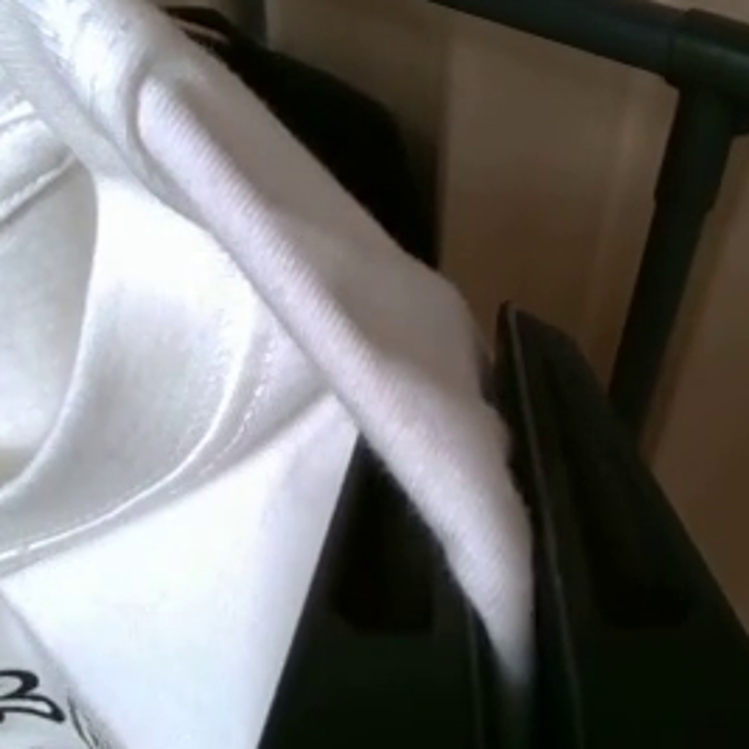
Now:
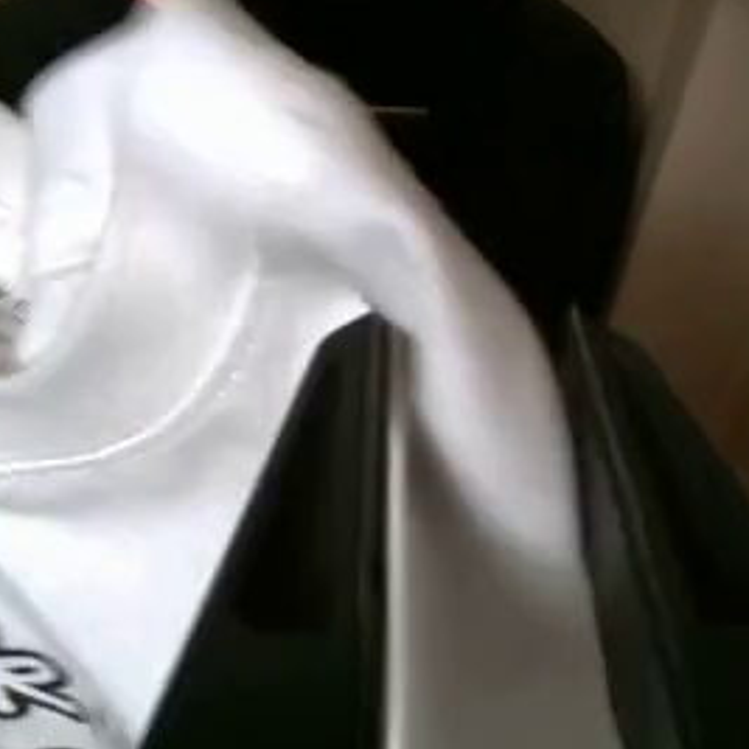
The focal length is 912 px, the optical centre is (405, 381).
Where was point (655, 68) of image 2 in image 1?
[420, 109]
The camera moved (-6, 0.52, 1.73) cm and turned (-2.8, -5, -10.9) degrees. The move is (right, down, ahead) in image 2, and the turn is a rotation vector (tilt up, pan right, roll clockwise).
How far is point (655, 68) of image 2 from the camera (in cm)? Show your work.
Same point in image 1: (420, 109)
Lens distortion: small
With the camera's turn undone = (420, 109) rotated by (2.8, 5, 10.9) degrees = (557, 73)
Shift in x = 557 − 655 = -98 px
Pixels from centre = 557 − 405 = 152 px
Depth = (focal length × move right − pixels from centre × move ahead) / shift = (912 × (-6) − 152 × 1.73) / (-98) = (-5472 − 262.96) / (-98) = -5734.96 / (-98) = 58.5 cm
